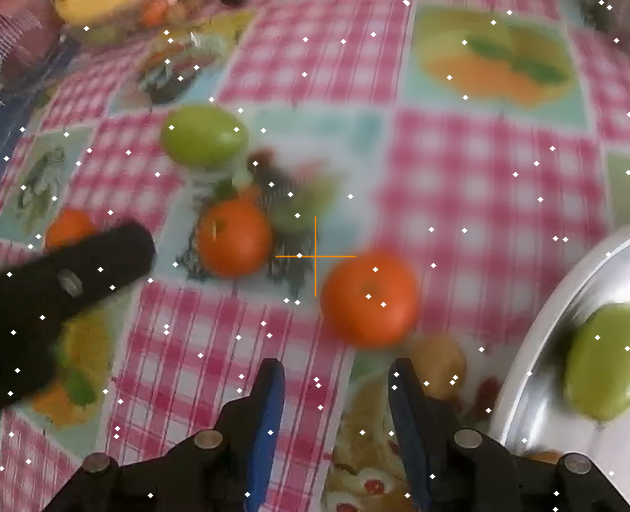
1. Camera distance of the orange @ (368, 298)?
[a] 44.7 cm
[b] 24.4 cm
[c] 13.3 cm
[c] 13.3 cm
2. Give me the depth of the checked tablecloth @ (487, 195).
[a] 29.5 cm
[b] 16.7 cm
[b] 16.7 cm
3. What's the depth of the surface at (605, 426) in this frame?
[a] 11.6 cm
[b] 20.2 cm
[a] 11.6 cm
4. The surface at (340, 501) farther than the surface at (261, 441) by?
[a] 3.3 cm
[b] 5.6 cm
[b] 5.6 cm
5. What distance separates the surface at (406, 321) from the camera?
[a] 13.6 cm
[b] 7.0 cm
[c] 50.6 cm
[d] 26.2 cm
[a] 13.6 cm
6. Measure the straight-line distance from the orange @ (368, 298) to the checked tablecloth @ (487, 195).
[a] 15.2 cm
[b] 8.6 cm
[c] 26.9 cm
[b] 8.6 cm
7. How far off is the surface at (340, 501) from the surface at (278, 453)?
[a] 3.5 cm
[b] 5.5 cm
[a] 3.5 cm
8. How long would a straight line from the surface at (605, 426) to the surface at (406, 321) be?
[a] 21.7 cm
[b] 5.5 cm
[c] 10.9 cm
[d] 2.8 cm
[c] 10.9 cm
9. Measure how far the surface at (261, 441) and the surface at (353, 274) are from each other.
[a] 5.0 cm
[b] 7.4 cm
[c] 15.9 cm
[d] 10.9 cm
[b] 7.4 cm
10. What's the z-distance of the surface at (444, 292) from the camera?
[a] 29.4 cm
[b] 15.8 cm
[b] 15.8 cm
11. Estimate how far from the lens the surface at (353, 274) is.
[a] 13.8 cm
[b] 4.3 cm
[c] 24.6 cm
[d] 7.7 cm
[a] 13.8 cm
